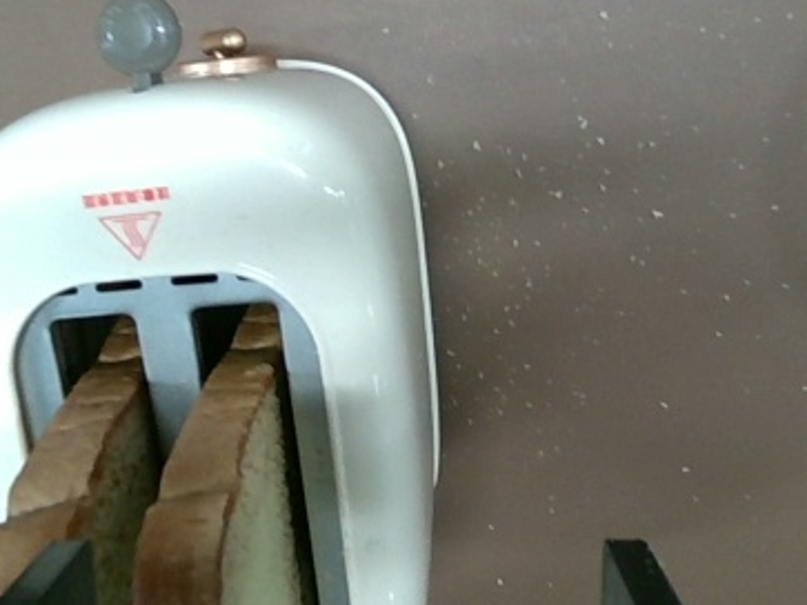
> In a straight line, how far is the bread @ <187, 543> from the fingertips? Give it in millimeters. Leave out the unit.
44
